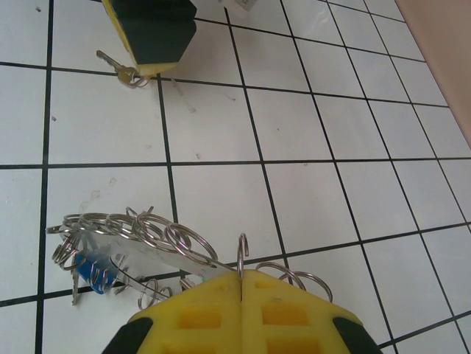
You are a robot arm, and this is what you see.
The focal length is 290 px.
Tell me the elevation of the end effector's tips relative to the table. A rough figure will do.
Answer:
I'd estimate 16 cm.
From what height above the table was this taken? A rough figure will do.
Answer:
It's 25 cm up.
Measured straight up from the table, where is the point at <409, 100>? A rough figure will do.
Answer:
It's 0 cm up.
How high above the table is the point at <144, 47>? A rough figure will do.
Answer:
It's 7 cm up.
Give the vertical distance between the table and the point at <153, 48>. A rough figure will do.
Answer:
It's 7 cm up.
